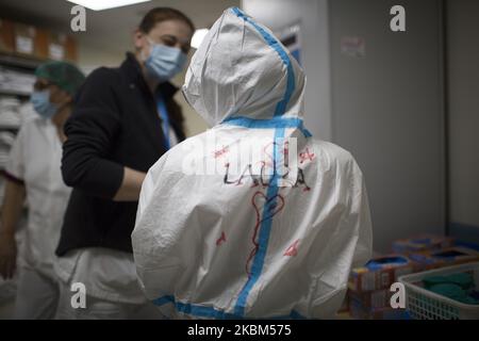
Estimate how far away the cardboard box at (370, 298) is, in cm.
90.5
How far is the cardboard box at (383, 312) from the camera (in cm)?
88.6
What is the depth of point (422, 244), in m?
0.998
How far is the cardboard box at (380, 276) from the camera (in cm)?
92.8
